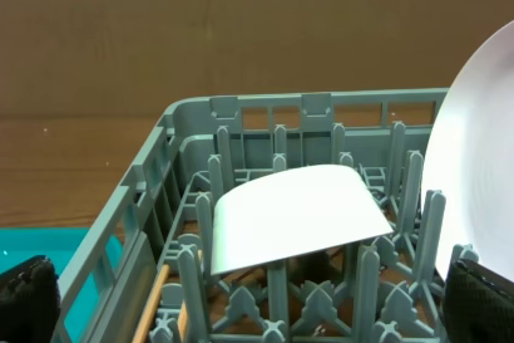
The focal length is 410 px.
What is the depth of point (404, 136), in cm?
39.0
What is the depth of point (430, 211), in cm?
27.3
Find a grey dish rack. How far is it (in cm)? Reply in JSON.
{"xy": [201, 123], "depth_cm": 43.4}
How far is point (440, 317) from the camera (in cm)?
27.7
